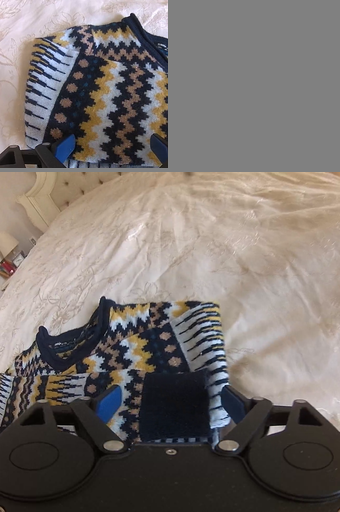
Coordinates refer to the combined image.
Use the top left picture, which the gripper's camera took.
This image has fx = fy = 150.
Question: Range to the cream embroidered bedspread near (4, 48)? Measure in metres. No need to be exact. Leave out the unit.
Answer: 0.22

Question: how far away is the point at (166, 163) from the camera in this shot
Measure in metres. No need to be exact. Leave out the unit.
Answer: 0.06

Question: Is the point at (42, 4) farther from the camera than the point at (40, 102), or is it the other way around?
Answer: point at (42, 4)

